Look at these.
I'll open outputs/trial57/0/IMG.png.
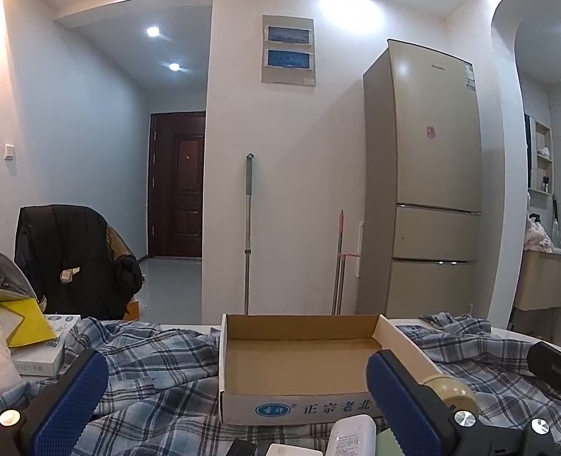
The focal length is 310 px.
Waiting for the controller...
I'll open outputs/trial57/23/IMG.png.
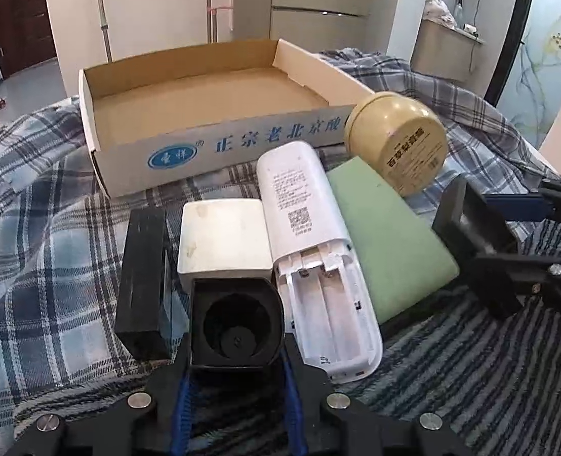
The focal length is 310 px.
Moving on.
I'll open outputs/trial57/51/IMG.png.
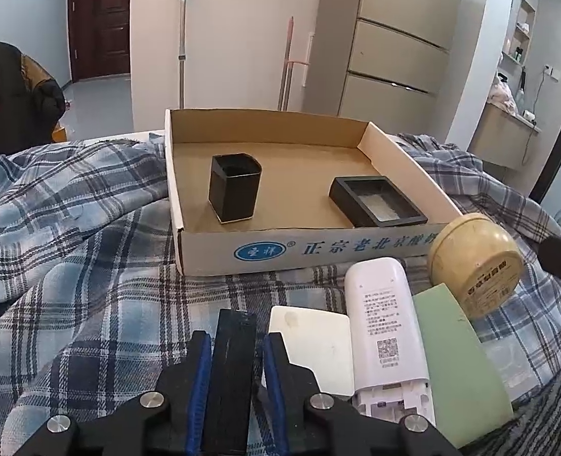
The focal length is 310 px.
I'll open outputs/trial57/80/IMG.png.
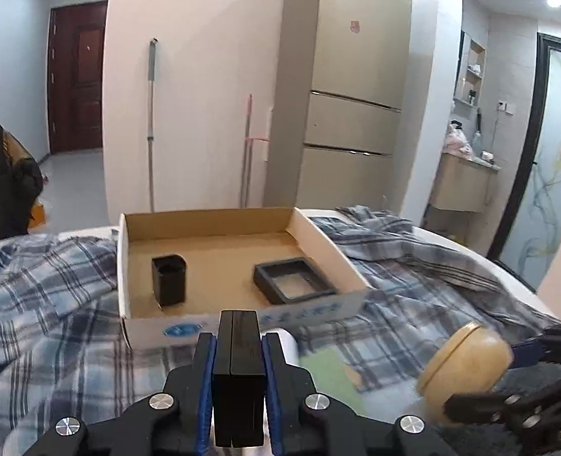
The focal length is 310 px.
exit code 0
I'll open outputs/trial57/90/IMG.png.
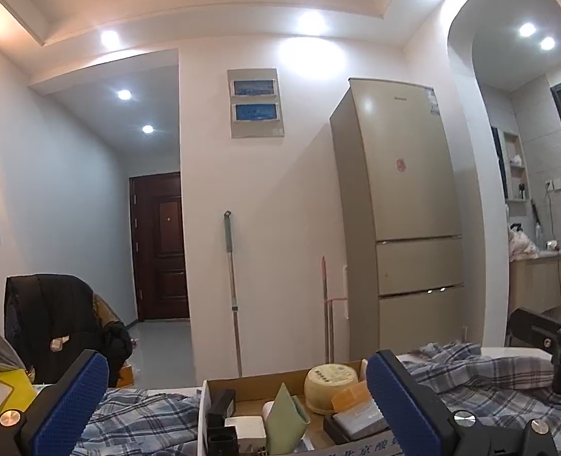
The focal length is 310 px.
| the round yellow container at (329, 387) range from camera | 0.35 m |
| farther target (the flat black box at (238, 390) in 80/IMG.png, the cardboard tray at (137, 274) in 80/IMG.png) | the cardboard tray |
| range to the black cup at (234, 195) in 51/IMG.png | 0.21 m |
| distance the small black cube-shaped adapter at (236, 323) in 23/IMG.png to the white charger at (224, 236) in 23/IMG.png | 0.06 m |
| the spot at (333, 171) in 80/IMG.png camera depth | 1.49 m |
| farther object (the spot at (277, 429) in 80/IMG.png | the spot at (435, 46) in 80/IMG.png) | the spot at (435, 46) in 80/IMG.png |
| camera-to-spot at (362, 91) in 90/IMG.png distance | 1.43 m |
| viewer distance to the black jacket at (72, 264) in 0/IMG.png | 1.20 m |
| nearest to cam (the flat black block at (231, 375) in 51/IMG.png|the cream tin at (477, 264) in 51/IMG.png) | the flat black block |
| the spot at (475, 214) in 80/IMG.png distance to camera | 2.43 m |
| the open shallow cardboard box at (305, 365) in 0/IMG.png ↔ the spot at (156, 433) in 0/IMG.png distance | 0.20 m |
